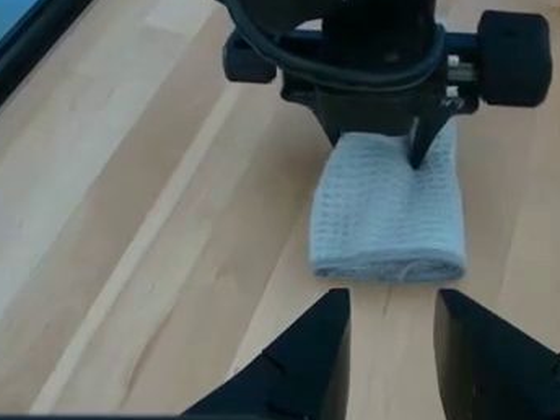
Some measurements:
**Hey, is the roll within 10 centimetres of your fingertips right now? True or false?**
False

